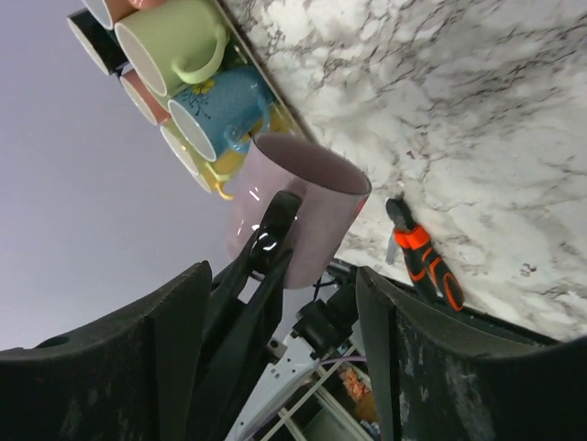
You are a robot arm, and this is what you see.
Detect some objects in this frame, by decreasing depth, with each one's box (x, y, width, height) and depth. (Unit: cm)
yellow mug: [160, 119, 86, 81], 55.1 cm
black mug: [67, 9, 61, 67], 48.3 cm
orange black pliers: [386, 198, 78, 113], 43.0 cm
blue mug: [168, 66, 106, 96], 38.2 cm
green mug: [115, 0, 114, 96], 36.0 cm

